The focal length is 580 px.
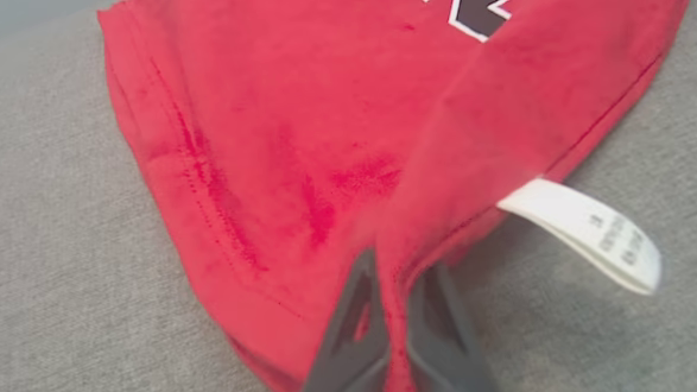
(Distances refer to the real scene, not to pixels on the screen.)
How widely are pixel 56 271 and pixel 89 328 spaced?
0.098 ft

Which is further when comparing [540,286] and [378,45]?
[378,45]

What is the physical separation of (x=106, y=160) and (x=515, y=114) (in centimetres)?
15.3

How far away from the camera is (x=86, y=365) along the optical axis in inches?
6.41

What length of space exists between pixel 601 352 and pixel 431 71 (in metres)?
0.117

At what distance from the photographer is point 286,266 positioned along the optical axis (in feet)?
0.538

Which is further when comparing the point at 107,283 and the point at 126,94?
the point at 126,94

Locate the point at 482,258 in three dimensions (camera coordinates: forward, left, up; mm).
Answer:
(155, -36, -17)

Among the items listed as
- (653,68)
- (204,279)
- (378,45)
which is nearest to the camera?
(204,279)

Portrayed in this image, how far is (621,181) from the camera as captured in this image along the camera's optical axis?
0.162m

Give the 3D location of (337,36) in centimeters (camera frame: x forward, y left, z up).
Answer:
(23.8, 0.4, 6.4)

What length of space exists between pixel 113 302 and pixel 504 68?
0.434 ft

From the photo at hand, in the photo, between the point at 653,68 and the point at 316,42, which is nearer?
the point at 653,68

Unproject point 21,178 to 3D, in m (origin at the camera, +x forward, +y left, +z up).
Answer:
(0.231, 0.123, 0.006)

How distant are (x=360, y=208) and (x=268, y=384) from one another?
5.6 cm

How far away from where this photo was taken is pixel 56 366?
165 mm

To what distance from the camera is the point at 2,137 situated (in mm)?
260

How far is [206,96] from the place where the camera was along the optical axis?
0.702 ft

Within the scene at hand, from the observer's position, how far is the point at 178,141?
0.210 m

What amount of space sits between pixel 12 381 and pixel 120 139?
100mm

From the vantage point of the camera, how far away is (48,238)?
20.2 cm

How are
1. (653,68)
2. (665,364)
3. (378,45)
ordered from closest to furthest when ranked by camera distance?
1. (665,364)
2. (653,68)
3. (378,45)

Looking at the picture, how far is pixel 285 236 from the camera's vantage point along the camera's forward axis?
0.172 meters
